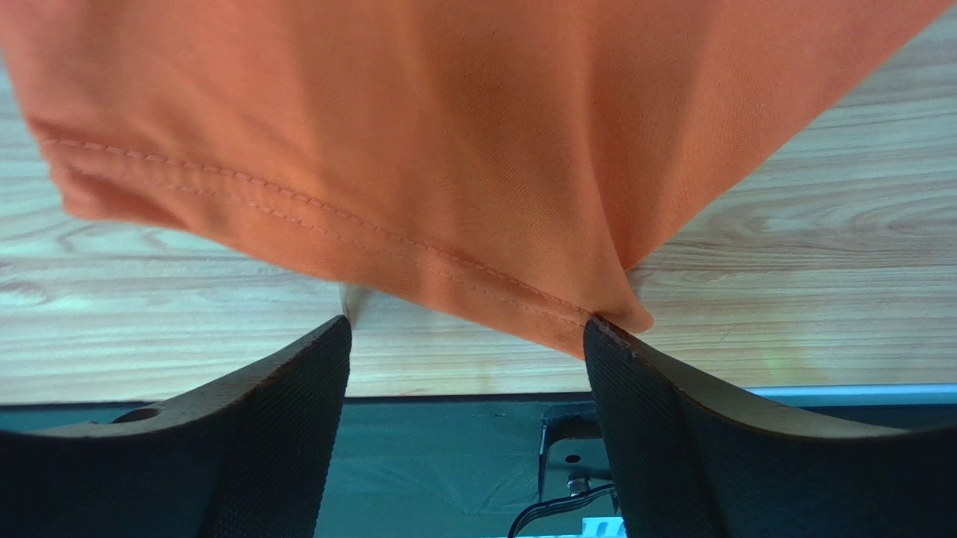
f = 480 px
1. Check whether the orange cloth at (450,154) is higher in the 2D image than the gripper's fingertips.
Yes.
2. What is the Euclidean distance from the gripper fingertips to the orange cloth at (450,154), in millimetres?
Something like 56 mm.
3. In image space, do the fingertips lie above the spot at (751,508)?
Yes.
